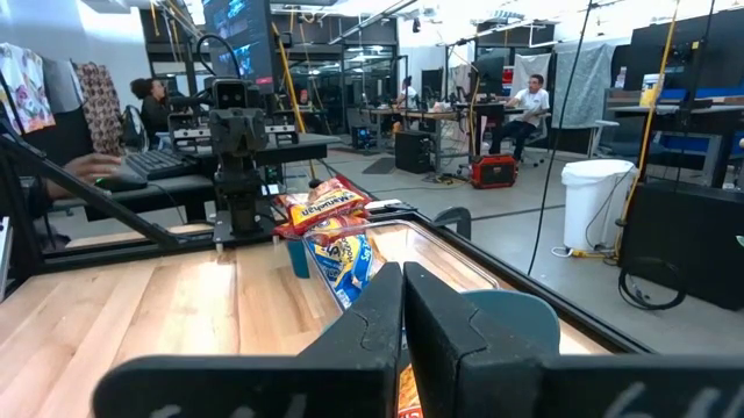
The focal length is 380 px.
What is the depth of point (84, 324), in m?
0.496
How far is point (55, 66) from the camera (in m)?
3.185
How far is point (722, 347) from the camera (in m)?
1.603
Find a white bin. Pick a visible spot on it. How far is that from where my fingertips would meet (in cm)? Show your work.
Where the fingertips would meet: at (405, 276), depth ≈ 10.9 cm
White bin: at (598, 179), depth ≈ 241.7 cm
Ahead = object depth − fingertip depth = 241.7 − 10.9 = 230.8 cm
Right of the fingertips ≈ 146.8 cm
Down from the fingertips ≈ -22.9 cm
Distance = √(ahead² + right² + down²) = √(230.8² + 146.8² + (-22.9)²) = 274.5 cm
